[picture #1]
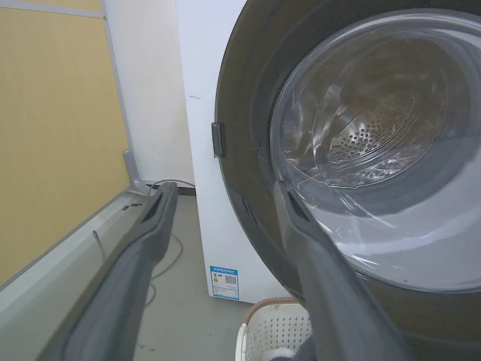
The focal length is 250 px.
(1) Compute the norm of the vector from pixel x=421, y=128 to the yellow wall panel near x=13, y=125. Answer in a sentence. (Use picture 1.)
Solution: I get 93.7 cm.
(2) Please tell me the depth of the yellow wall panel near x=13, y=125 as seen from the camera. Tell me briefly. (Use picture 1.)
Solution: Approximately 61.4 cm.
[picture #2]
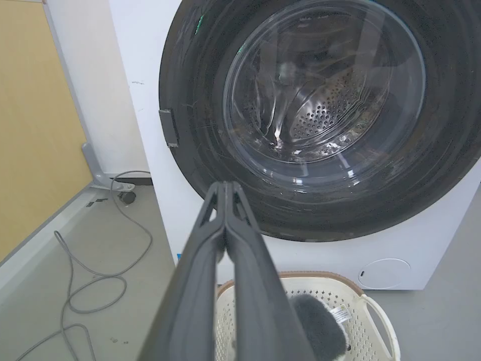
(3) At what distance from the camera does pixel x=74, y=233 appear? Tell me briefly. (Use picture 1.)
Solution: Close to 85.5 cm.
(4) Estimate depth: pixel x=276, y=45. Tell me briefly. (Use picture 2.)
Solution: About 36.6 cm from the camera.
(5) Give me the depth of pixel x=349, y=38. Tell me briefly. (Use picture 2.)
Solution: Close to 35.6 cm.
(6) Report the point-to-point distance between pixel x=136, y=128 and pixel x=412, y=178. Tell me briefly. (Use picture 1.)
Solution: Looks like 102.2 cm.
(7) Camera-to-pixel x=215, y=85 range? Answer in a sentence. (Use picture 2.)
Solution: Pixel x=215, y=85 sits about 37.8 cm away.
